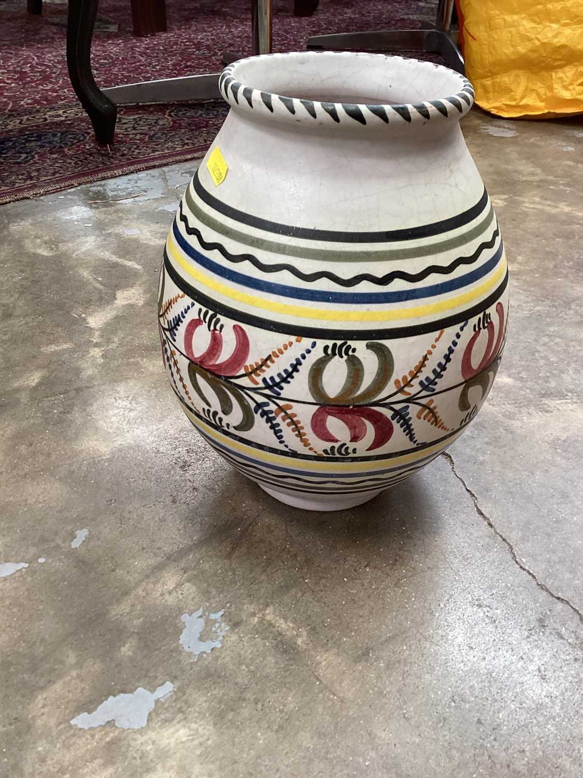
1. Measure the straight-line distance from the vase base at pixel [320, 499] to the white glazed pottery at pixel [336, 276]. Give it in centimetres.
In the real scene, the vase base at pixel [320, 499] and the white glazed pottery at pixel [336, 276] are separated by 26.7 centimetres, point to point.
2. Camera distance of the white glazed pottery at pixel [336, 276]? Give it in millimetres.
The estimated depth of the white glazed pottery at pixel [336, 276] from the camera is 817 millimetres.
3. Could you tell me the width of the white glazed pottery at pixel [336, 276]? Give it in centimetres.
The true width of the white glazed pottery at pixel [336, 276] is 25.6 centimetres.
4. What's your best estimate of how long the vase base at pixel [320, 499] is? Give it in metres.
Measured end to end, the vase base at pixel [320, 499] is approximately 0.111 metres.
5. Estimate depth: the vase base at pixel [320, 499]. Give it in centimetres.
Along the camera's viewing axis, the vase base at pixel [320, 499] is 101.2 centimetres out.
